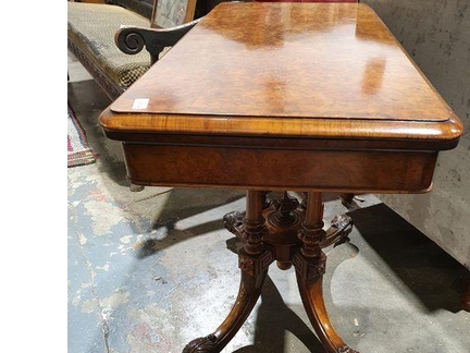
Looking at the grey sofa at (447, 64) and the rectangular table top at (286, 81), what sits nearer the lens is the rectangular table top.
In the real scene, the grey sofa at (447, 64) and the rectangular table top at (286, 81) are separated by 50.4 centimetres, point to point.
